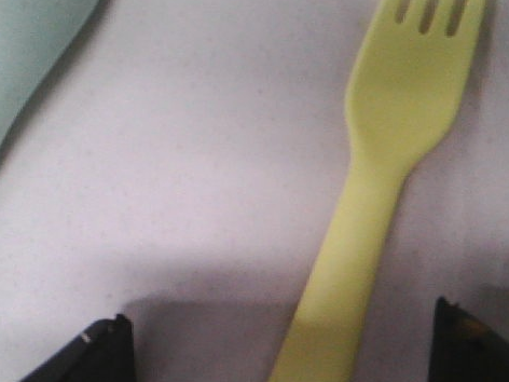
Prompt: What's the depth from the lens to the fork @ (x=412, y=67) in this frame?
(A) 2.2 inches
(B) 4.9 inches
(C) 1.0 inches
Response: B

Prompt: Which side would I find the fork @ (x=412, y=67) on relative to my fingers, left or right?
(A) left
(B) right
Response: B

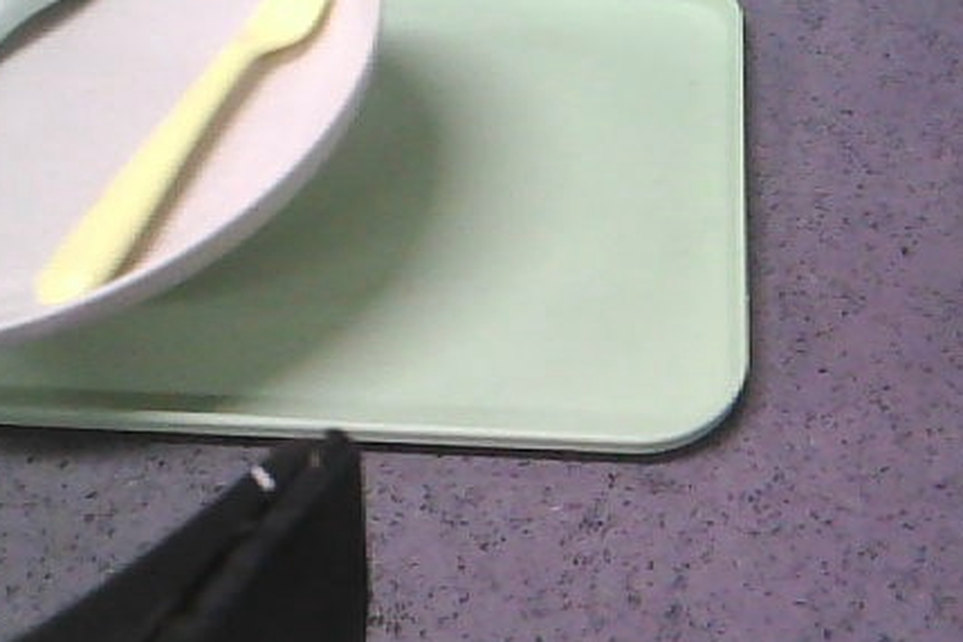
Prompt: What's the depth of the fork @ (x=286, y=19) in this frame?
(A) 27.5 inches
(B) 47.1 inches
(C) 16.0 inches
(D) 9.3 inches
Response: C

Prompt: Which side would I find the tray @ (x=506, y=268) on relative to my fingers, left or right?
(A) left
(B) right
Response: A

